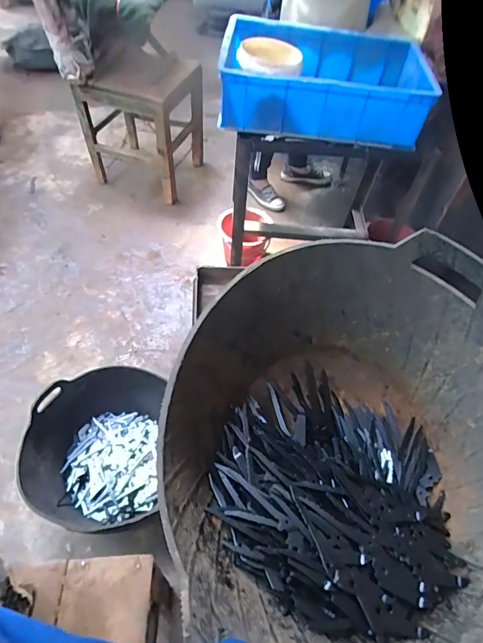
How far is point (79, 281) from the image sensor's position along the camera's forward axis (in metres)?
1.65

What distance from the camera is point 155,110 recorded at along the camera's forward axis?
1.62 metres

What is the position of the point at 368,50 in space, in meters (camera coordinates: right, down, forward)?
(0.350, -0.746, 1.124)

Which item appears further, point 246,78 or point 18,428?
point 18,428

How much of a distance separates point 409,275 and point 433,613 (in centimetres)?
36.1

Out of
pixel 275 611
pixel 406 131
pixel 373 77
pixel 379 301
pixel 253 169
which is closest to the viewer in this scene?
pixel 275 611

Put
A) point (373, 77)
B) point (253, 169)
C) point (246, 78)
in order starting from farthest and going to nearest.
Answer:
point (253, 169) > point (373, 77) > point (246, 78)

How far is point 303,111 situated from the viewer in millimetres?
1007

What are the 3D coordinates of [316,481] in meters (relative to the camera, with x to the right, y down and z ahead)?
(0.090, 0.190, 0.486)

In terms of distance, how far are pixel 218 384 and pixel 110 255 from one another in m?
1.42

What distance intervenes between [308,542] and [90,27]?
1796 mm

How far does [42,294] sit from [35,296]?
2.8cm

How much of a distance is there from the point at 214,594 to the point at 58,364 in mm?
1202

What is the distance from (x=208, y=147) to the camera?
7.600ft

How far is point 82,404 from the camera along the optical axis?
3.798 feet

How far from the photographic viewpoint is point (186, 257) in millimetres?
1754

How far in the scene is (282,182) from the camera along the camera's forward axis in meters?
2.21

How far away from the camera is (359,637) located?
0.39 meters

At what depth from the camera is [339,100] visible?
97.3 centimetres

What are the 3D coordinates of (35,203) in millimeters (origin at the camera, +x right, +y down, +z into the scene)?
(-1003, -572, 1987)

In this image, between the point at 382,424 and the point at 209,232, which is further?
the point at 209,232

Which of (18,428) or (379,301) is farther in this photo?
(18,428)

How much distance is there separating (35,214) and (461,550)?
2.03 metres
